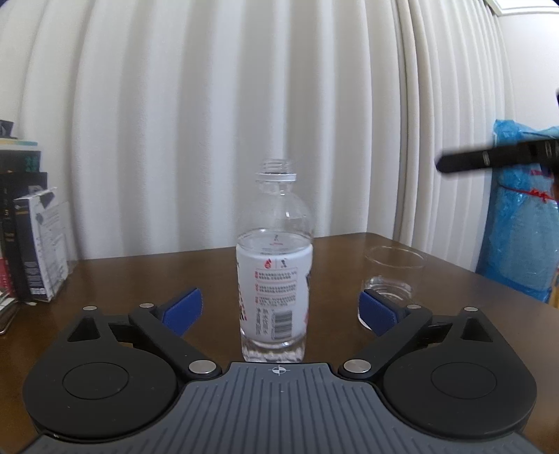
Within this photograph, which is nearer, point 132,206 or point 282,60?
point 132,206

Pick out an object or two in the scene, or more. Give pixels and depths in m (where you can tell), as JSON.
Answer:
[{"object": "clear water bottle", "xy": [274, 264]}, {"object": "brown table", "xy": [139, 275], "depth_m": 0.391}, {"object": "empty clear glass", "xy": [391, 275]}, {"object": "blue plastic bag", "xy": [521, 213]}, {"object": "white curtain", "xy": [244, 104], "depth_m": 0.535}]

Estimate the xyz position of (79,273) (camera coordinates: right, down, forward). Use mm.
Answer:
(-358, 73, 364)

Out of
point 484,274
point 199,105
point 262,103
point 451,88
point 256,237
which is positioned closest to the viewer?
point 256,237

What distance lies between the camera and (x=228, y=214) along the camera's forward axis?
0.580 metres

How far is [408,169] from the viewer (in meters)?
0.727

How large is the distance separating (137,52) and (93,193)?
306mm

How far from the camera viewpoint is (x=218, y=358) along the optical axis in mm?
229

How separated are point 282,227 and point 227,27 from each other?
1.806ft

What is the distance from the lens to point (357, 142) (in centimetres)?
66.8

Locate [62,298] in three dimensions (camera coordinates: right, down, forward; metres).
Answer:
(-0.321, 0.097, 0.278)

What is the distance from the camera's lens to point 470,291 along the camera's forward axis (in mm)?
361

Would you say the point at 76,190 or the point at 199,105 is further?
the point at 199,105

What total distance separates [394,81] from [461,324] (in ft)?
2.738

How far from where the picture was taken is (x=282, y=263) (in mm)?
180

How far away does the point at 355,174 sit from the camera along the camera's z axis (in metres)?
0.691

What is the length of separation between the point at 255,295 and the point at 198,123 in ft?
1.452

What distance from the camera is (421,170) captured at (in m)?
0.723
